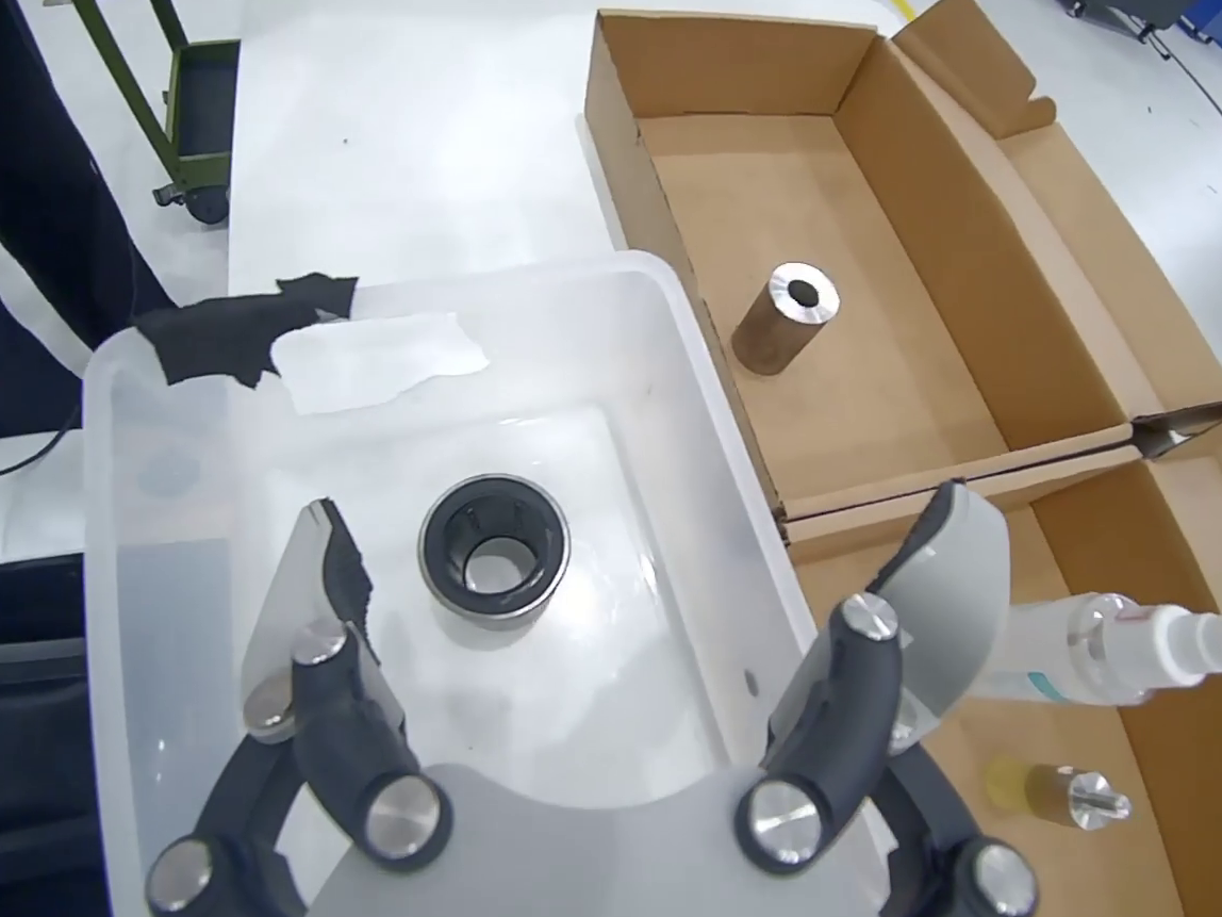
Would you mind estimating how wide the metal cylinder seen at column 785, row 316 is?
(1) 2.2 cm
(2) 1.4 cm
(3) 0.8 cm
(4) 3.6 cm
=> 4
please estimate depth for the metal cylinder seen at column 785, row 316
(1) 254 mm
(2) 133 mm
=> 1
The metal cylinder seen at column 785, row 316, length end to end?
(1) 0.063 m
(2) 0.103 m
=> 1
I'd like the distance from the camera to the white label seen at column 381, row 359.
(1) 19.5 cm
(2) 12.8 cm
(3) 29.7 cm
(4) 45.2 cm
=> 1
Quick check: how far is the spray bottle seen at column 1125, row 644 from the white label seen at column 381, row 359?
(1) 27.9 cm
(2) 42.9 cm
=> 1
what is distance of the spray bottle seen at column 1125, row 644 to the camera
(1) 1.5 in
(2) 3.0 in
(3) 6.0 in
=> 3
